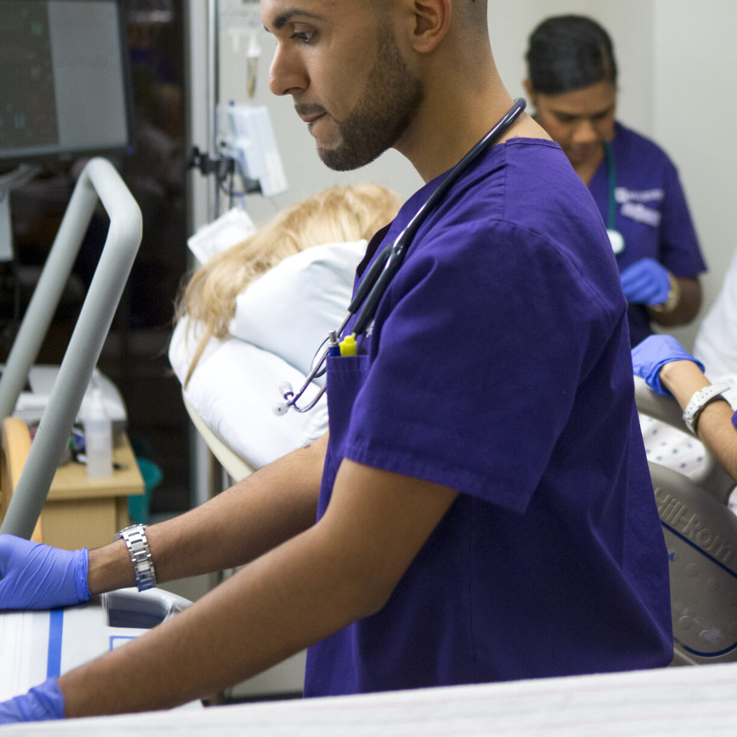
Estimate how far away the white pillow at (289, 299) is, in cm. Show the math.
Edges: (366, 240), (296, 368)
True size ≈ 23.4 cm
Apparent size = √((366 - 296)² + (368 - 240)²) = 146 px
Focal length ≈ 1240 px
Distance from the camera = focal length · true size / apparent size = 1240 · 23.4 / 146 = 198.7 cm
